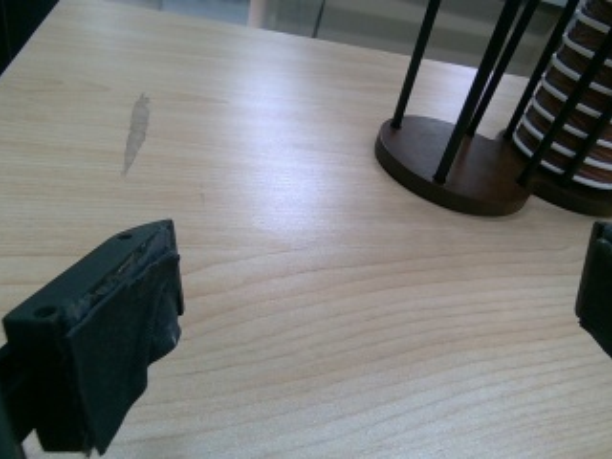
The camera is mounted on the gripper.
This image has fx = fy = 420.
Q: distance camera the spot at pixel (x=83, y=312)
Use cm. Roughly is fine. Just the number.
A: 6
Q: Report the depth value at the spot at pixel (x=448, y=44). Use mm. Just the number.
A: 1615
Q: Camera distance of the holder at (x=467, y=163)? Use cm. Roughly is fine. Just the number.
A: 27
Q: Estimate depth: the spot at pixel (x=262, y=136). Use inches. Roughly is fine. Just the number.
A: 10
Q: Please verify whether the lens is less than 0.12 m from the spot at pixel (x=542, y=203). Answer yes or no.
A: No
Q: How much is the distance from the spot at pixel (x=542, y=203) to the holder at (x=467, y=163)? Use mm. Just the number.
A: 61
